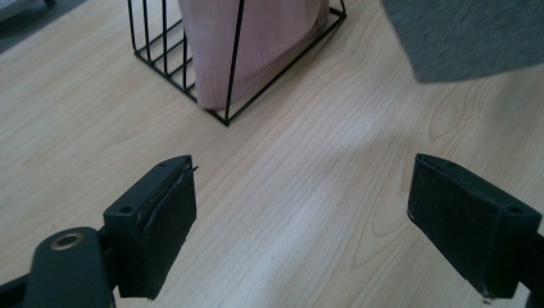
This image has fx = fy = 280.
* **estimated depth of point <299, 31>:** 26.3 centimeters
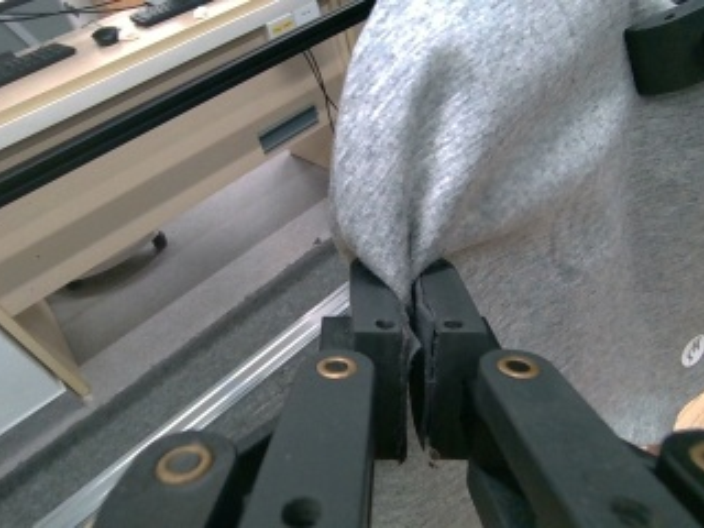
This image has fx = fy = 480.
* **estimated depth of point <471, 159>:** 10.4 centimeters
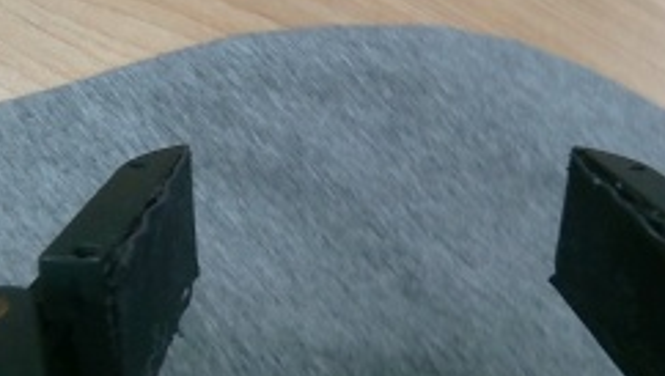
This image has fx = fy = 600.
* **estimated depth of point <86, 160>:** 13.3 centimeters
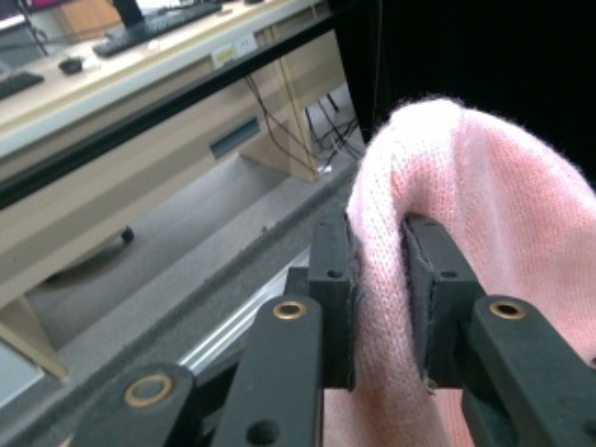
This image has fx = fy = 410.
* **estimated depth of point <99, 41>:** 141.3 centimeters
